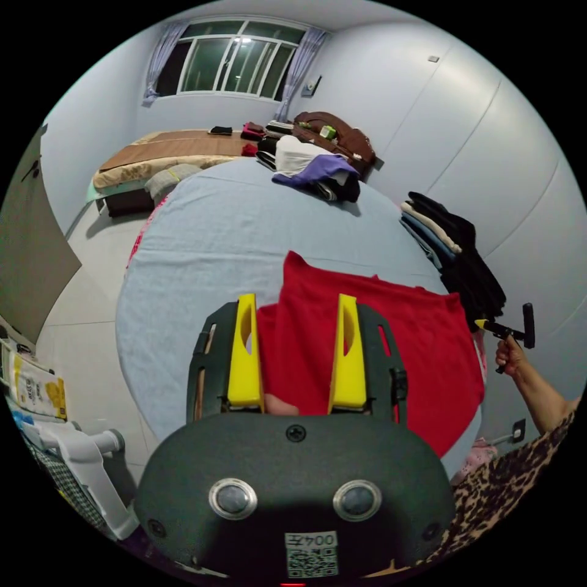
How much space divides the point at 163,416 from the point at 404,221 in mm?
1070

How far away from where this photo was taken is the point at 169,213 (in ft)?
0.964

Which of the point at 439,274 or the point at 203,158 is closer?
the point at 439,274

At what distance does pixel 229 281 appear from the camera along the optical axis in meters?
0.271

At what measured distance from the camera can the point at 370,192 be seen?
826 millimetres

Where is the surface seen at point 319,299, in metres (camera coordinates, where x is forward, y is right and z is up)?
(0.282, 0.037, 0.000)

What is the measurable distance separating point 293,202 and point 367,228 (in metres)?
0.271

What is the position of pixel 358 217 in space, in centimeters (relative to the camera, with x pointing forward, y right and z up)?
(56.5, 22.3, 30.1)

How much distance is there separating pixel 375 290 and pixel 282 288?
203 millimetres

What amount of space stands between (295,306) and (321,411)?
6.12 inches

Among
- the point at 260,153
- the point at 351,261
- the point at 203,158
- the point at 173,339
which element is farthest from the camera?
the point at 203,158

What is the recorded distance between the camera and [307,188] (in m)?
0.540

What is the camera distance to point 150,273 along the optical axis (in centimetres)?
22.3

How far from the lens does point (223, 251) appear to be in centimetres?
29.6

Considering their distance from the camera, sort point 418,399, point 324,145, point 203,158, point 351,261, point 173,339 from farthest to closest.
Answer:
point 324,145, point 203,158, point 351,261, point 418,399, point 173,339

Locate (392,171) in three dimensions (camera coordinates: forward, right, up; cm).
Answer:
(106.5, 80.0, 106.8)

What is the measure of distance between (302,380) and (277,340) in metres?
0.065

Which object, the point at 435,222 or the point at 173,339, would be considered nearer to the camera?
the point at 173,339

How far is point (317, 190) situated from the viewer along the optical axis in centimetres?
53.4

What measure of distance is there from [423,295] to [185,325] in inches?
22.10

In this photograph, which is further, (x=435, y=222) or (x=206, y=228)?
(x=435, y=222)

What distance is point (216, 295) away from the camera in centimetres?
25.2

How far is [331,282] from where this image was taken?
308 mm
